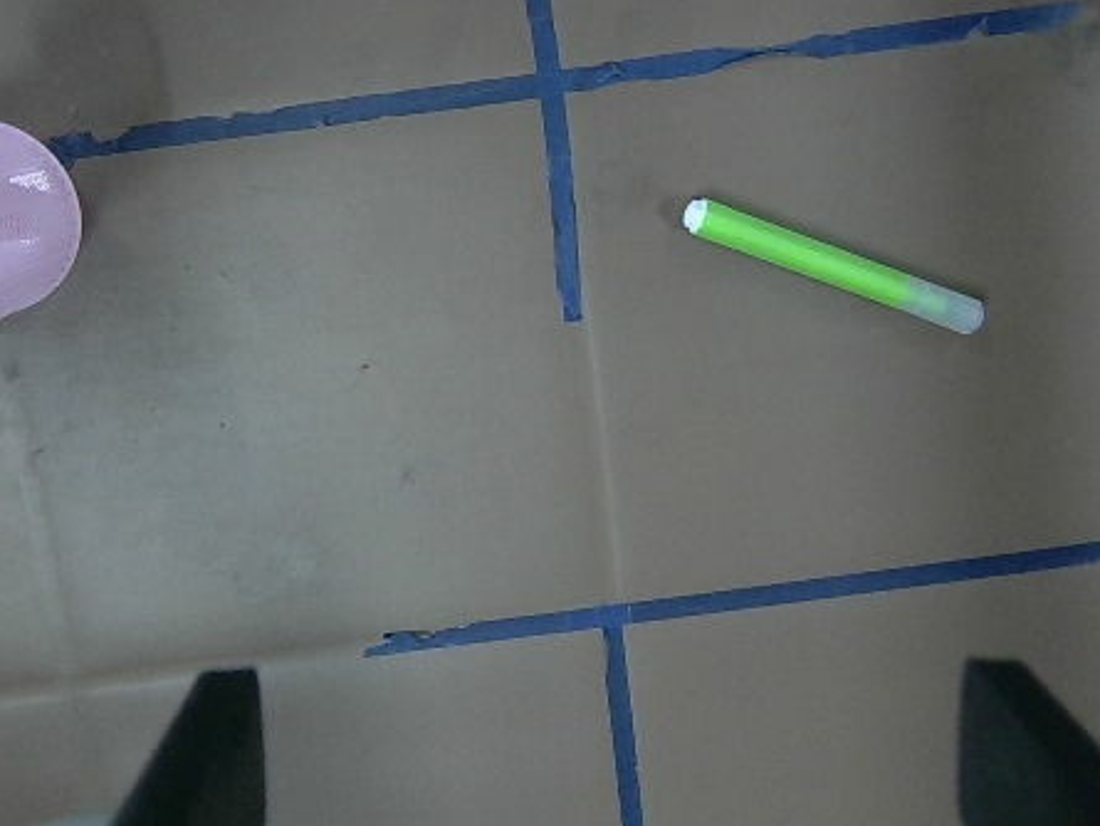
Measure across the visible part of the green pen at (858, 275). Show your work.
Physical span ~ 13.7 cm
Opposite edges: (685, 211), (981, 321)
Span in pixels = sqrt((981 - 685)**2 + (321 - 211)**2) = 316 px
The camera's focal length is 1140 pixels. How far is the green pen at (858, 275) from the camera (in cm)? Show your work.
Depth = focal length * physical span / span in pixels = 1140 * 13.7 / 316 = 49.4 cm
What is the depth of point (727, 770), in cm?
53.4
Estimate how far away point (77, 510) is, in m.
0.503
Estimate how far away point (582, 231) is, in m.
0.485
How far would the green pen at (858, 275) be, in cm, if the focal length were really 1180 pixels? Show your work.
Depth = focal length * physical span / span in pixels = 1180 * 13.7 / 316 = 51.2 cm
